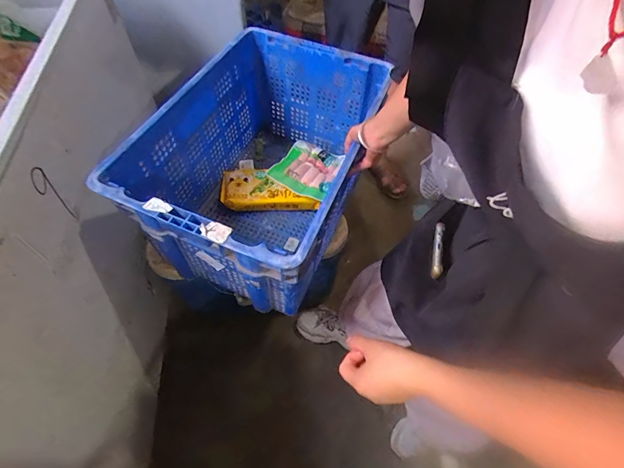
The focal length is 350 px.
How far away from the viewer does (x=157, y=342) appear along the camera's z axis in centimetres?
101.2

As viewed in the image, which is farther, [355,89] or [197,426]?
[197,426]

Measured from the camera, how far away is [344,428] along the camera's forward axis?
40.46 inches

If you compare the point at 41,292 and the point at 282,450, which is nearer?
the point at 41,292

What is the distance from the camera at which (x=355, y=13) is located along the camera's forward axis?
1.196 m

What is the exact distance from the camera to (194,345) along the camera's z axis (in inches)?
42.54

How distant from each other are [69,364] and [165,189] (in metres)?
0.381

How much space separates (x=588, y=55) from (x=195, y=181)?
823 millimetres

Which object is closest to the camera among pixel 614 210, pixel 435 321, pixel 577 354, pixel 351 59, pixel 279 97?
pixel 614 210

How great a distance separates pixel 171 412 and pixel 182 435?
0.072 meters

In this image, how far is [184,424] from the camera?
3.388 ft

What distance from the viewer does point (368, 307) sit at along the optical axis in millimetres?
827

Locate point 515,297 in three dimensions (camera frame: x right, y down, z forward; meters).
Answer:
(0.211, 0.066, 0.363)

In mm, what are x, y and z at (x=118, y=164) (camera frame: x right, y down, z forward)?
(-347, -125, 627)

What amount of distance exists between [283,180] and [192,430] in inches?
30.87

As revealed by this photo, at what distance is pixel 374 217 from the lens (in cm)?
143.9

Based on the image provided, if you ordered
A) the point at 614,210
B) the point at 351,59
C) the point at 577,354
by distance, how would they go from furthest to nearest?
the point at 351,59
the point at 577,354
the point at 614,210

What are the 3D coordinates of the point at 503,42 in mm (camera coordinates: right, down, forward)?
(111, -111, 203)

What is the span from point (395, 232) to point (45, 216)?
1.203 meters

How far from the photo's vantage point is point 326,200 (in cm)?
57.8

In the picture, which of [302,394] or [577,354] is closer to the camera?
[577,354]

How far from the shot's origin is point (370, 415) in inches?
40.14

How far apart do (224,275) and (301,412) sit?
0.589 metres
